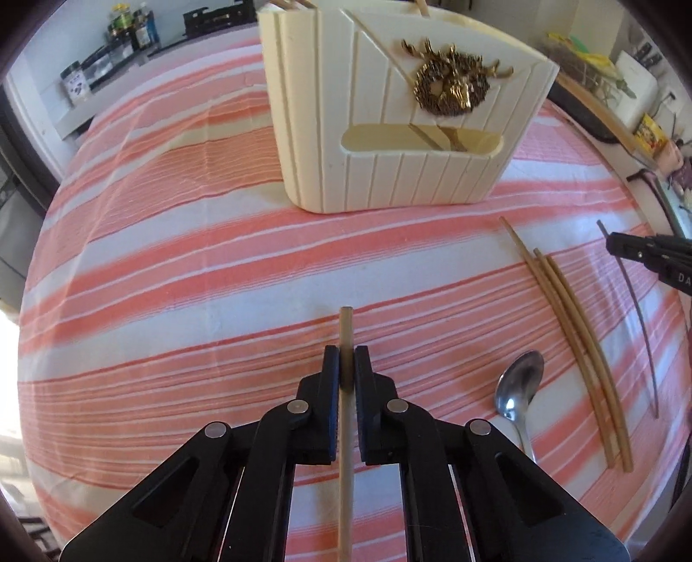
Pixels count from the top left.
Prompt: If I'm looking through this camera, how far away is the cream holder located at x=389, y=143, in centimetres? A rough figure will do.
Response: 12

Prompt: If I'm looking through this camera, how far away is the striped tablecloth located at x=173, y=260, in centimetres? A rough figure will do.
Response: 15

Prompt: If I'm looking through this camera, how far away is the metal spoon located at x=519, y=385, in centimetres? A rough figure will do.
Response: 11

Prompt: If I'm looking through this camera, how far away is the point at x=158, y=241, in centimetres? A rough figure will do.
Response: 15

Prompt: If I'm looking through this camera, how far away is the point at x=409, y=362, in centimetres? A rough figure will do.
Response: 13

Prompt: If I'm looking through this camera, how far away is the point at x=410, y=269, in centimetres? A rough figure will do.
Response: 15

